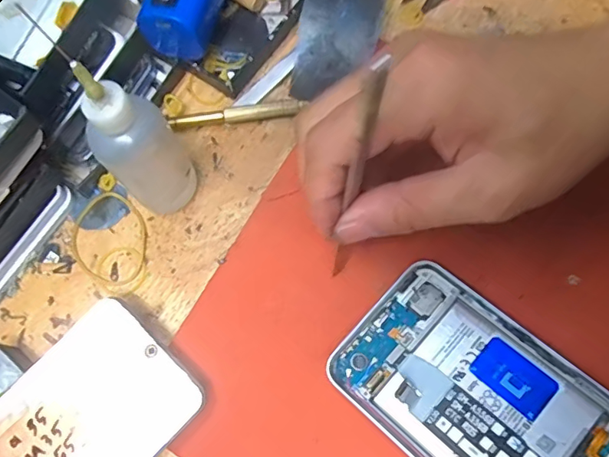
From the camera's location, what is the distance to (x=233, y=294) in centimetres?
25.7

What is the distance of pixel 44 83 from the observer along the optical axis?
0.857 ft

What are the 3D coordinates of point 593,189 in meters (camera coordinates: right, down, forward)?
(0.150, -0.020, 0.265)

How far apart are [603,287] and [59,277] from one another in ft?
0.93

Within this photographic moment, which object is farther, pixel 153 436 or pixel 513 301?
pixel 513 301

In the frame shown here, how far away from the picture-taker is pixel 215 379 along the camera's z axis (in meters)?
0.24

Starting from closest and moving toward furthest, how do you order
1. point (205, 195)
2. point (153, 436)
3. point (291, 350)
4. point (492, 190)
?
point (492, 190) → point (153, 436) → point (291, 350) → point (205, 195)

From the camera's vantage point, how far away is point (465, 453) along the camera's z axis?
212 mm

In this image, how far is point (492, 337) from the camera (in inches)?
9.10

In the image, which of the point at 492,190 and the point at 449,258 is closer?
the point at 492,190

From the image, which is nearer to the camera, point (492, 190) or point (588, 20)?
point (492, 190)

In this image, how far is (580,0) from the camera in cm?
30.9

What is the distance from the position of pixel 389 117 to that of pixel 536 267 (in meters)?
0.13

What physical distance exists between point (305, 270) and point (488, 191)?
108mm

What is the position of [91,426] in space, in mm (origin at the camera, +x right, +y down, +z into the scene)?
(-100, 93, 226)

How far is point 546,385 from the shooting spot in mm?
220

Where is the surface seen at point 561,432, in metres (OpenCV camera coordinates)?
(0.109, 0.087, 0.212)

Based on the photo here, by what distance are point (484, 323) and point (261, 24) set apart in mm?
215

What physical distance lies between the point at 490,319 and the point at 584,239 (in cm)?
6.9

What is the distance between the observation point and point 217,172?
0.937ft

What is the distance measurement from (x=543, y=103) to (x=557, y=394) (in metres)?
0.13

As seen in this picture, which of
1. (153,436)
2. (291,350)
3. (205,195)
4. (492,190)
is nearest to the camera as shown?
(492,190)

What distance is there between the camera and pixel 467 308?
0.24 metres
